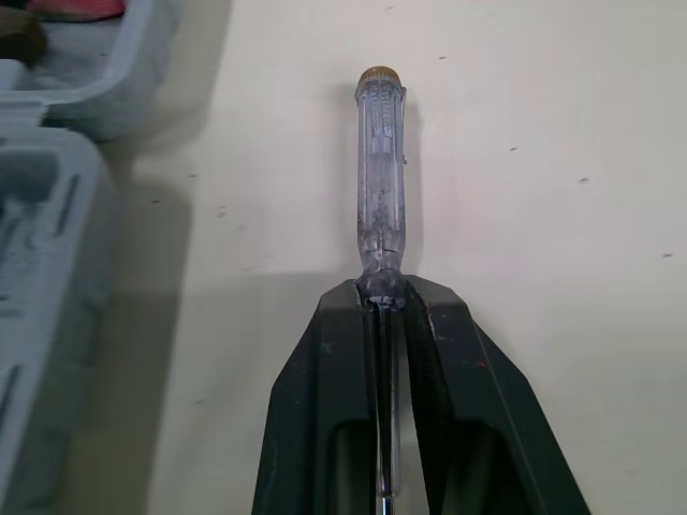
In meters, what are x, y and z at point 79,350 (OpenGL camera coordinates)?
(-0.052, -0.018, -0.081)

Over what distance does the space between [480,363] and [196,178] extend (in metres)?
0.09

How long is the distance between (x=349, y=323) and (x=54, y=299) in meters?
0.05

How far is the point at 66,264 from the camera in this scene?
0.256ft

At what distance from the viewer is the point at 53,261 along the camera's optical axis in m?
0.08

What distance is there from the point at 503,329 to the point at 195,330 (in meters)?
0.07

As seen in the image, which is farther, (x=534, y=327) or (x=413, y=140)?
(x=413, y=140)

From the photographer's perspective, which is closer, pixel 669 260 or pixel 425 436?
pixel 425 436

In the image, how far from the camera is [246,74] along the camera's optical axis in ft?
0.41

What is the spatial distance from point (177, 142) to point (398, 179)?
0.06 m

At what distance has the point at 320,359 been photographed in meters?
0.07

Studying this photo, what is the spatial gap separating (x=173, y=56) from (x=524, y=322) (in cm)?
12.7

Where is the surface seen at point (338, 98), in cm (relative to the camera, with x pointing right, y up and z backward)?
(-0.3, 4.8, -12.5)

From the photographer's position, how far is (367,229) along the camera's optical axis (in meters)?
0.10

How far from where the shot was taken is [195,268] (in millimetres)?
104

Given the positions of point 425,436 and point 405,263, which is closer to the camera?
point 425,436

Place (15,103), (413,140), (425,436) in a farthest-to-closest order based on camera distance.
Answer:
(413,140), (15,103), (425,436)

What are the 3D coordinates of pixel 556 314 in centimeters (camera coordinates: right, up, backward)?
(5.0, -1.4, -9.9)

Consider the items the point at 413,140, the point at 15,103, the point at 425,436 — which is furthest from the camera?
the point at 413,140

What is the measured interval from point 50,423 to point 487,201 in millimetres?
109

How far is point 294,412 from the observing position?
0.200 ft

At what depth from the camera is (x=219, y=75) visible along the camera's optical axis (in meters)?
0.12

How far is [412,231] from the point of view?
0.11 metres
